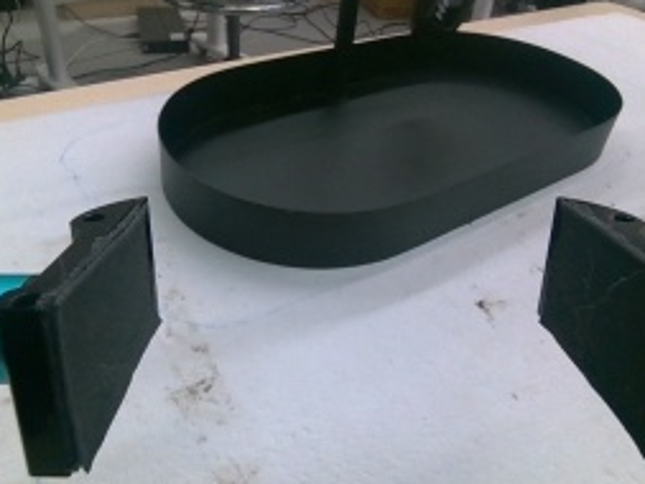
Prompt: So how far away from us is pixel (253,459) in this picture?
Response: 0.173 m

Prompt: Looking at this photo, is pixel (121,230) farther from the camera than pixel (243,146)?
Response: No

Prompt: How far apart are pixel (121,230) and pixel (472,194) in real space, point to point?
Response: 0.207 m

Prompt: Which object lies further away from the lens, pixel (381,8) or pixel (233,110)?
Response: Pixel (381,8)

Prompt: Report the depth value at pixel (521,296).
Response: 0.243 m

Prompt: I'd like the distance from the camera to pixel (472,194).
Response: 0.268 m

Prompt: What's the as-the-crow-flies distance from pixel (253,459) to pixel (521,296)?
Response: 0.135 m

